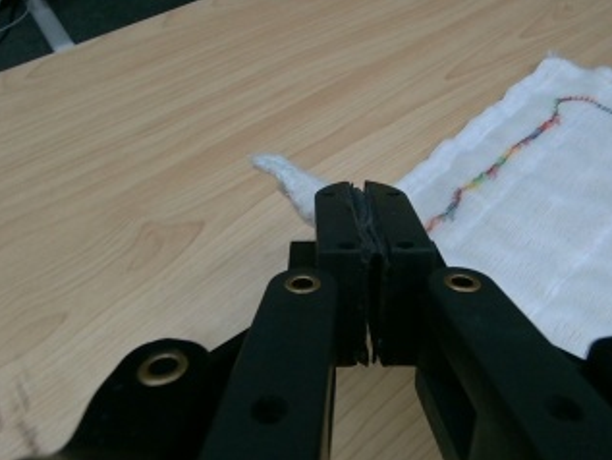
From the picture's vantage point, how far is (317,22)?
11.74 inches

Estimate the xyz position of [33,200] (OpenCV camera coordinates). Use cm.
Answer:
(-13.2, -1.5, 21.0)

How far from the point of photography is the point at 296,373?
58 millimetres

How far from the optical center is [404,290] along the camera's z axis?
8.4cm

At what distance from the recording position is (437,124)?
0.765 feet

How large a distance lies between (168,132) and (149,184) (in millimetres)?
38

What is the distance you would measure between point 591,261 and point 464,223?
57 mm

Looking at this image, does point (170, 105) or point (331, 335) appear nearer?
point (331, 335)

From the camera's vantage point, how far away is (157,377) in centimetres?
6.2

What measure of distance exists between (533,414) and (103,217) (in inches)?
7.81

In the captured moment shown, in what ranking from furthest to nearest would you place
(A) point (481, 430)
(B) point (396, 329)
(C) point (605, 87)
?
(C) point (605, 87) → (B) point (396, 329) → (A) point (481, 430)

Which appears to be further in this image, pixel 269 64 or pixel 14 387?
pixel 269 64

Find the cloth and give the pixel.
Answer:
(282, 176)

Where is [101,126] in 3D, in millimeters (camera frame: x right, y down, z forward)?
(-114, -58, 240)

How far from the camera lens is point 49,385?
158mm

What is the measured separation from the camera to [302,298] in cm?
7.3

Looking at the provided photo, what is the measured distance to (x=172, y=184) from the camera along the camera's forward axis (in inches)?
8.39

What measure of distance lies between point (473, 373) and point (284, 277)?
3.7 cm
